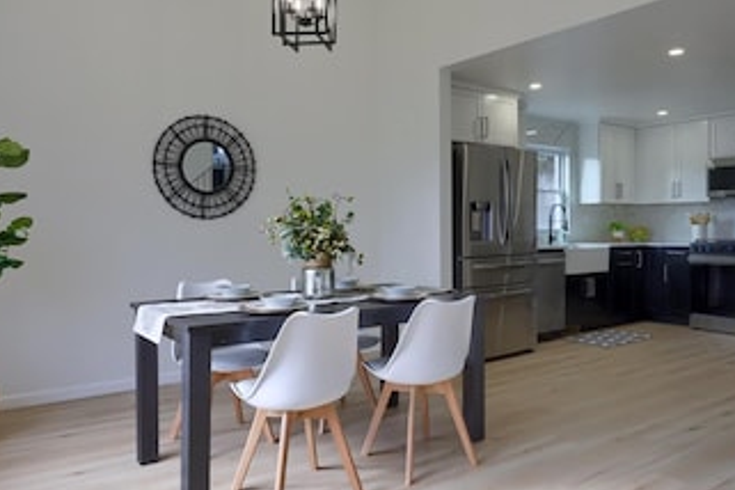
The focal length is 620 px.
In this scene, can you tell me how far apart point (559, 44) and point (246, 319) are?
2.83 m

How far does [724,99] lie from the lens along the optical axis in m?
6.14

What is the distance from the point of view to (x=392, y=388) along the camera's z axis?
2.94 m

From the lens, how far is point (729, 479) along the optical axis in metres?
2.76

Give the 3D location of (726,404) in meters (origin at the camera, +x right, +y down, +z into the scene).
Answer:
(2.27, 1.00, 3.84)

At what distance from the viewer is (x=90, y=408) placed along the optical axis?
4.06 m

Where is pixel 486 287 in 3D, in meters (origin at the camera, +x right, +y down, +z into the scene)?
(1.00, 0.34, 5.13)

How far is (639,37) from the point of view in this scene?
3.93 meters

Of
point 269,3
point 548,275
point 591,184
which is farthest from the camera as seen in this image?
point 591,184

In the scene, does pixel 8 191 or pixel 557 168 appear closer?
pixel 8 191

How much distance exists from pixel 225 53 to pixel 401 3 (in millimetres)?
1529

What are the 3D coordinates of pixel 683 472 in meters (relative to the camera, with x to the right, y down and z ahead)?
(1.47, 1.05, 2.84)

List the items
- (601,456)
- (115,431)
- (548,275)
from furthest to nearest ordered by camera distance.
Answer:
1. (548,275)
2. (115,431)
3. (601,456)

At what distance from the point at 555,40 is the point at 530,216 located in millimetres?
1842

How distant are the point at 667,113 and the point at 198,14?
5.23 m

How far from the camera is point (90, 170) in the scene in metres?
4.28

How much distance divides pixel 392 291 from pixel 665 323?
4.75 m

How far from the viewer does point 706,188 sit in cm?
692

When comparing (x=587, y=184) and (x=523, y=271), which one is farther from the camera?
(x=587, y=184)

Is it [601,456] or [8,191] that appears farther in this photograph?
[8,191]

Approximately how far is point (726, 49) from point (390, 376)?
3.47 m

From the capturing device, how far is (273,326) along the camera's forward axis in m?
2.66

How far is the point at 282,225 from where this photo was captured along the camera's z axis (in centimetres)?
310
